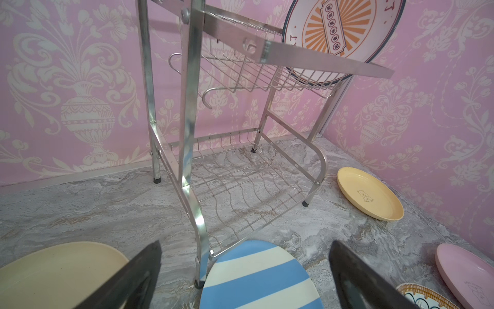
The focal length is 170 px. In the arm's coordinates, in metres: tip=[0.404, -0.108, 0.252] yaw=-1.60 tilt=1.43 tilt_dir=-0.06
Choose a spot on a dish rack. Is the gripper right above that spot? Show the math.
Dish rack: at (191, 107)
Spot straight below the gripper: below the image
Gap right in the image: about -0.057 m
Gap up in the image: about 0.112 m
Image right, in the arm's axes = (cos(yaw), sin(yaw)) = (cos(-1.60), sin(-1.60)) = (-0.029, -1.000)
Image up, in the arm's axes = (-sin(yaw), cos(yaw)) = (1.000, -0.029)
Move = gap right * image right + gap up * image up = -0.057 * (-0.029, -1.000) + 0.112 * (1.000, -0.029) = (0.114, 0.054) m
Target = tip + move = (0.404, -0.108) + (0.114, 0.054) = (0.518, -0.054) m
Distance to move = sqrt(0.114^2 + 0.054^2) = 0.126 m
Lined up (within 0.02 m)? 0.126 >= 0.02, so no
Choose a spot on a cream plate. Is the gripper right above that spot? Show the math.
Cream plate: at (53, 267)
Spot straight below the gripper: below the image
Gap right in the image: about -0.218 m
Gap up in the image: about 0.066 m
Image right, in the arm's axes = (cos(yaw), sin(yaw)) = (cos(-1.60), sin(-1.60)) = (-0.029, -1.000)
Image up, in the arm's axes = (-sin(yaw), cos(yaw)) = (1.000, -0.029)
Move = gap right * image right + gap up * image up = -0.218 * (-0.029, -1.000) + 0.066 * (1.000, -0.029) = (0.072, 0.216) m
Target = tip + move = (0.404, -0.108) + (0.072, 0.216) = (0.476, 0.108) m
Distance to move = sqrt(0.072^2 + 0.216^2) = 0.228 m
Lined up (within 0.02 m)? 0.228 >= 0.02, so no
